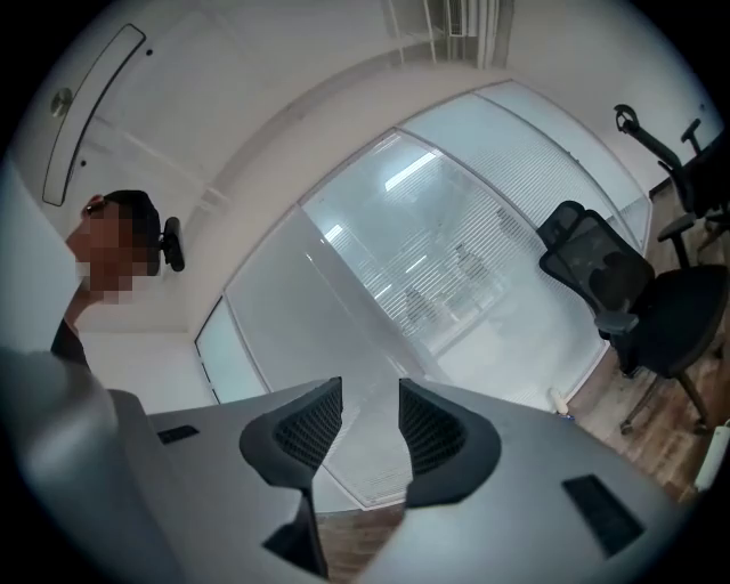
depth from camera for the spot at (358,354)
Its depth is about 89.7 centimeters.
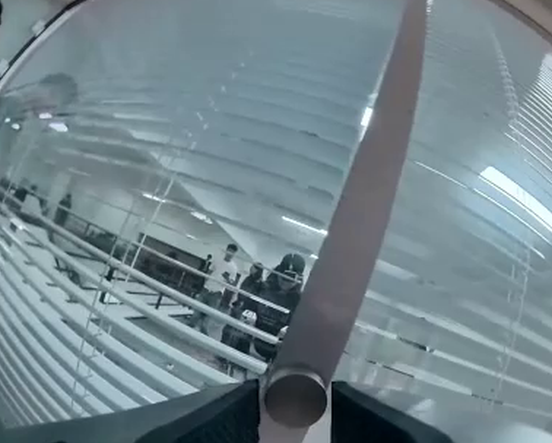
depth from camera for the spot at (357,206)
Its depth is about 12.4 centimeters.
